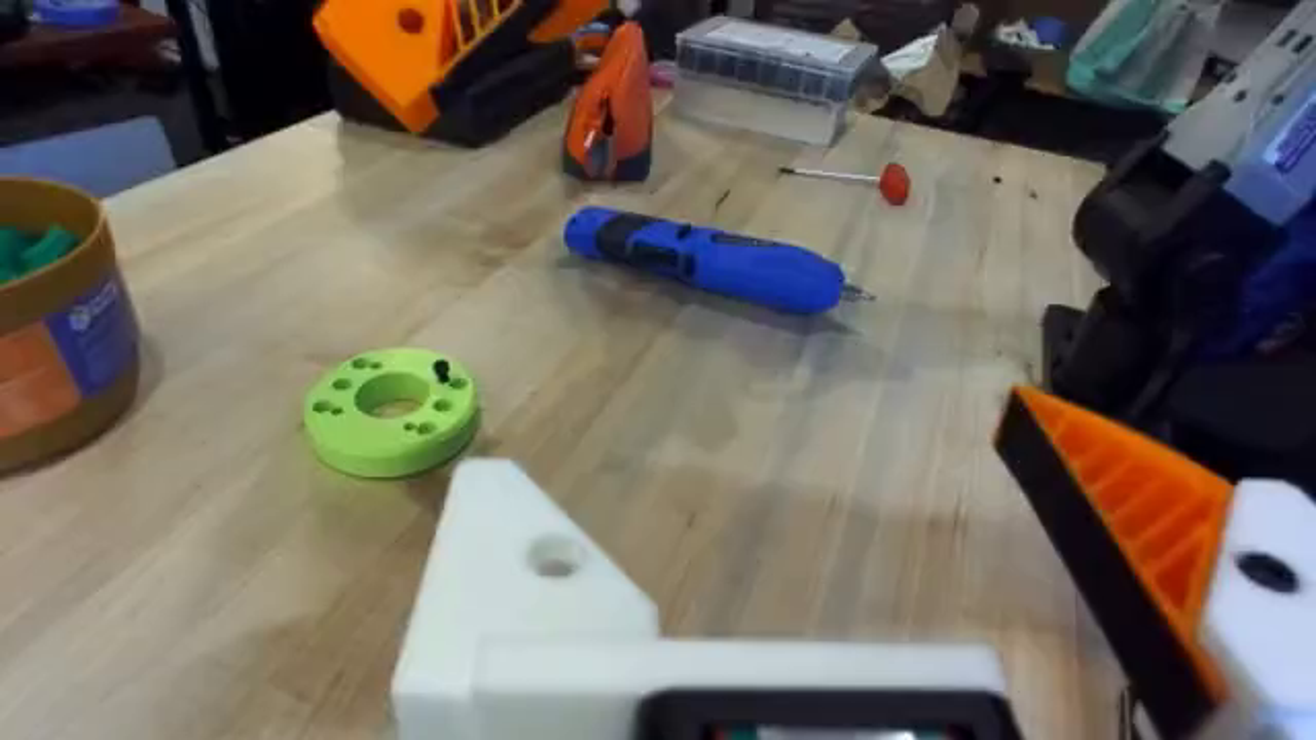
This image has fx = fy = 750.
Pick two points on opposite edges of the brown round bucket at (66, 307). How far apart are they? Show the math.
True span ≈ 13.6 cm
Opposite edges: (69, 188), (69, 449)
Span in the image = 449 − 188 = 261 px
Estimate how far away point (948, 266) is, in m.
0.614
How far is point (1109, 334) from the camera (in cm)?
41.9
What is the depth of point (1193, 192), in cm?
34.7
